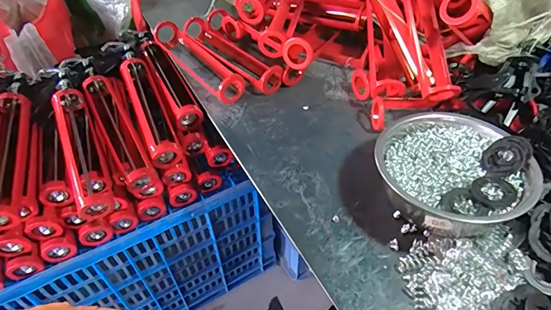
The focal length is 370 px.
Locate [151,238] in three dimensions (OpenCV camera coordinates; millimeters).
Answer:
(-239, 161, 713)

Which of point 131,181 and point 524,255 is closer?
point 524,255

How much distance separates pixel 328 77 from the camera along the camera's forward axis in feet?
2.289

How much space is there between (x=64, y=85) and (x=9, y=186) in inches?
8.34

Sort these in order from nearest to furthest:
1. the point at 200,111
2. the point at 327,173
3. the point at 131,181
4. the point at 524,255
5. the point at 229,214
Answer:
the point at 524,255 < the point at 327,173 < the point at 131,181 < the point at 200,111 < the point at 229,214

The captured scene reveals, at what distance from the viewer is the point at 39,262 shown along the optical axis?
24.82 inches

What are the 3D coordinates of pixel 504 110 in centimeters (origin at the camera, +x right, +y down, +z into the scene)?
(36.5, -7.1, 58.6)

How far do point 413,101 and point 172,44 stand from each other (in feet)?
1.617

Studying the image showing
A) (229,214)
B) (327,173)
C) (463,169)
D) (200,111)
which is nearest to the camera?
(463,169)

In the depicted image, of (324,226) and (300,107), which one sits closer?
(324,226)

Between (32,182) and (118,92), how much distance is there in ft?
0.827

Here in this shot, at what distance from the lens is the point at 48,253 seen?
24.84 inches

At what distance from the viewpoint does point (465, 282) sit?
1.342 feet

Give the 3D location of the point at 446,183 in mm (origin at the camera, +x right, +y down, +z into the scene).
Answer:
(221, 37, 474)

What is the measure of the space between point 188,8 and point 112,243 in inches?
23.03

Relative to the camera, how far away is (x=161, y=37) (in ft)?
2.476

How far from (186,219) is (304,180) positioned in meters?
0.297

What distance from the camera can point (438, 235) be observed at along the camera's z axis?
0.461 meters

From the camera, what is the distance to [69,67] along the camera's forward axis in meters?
0.719

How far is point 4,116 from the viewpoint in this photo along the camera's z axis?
0.679m

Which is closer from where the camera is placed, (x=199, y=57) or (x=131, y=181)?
(x=131, y=181)

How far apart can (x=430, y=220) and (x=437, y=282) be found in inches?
2.74

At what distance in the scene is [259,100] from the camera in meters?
0.662
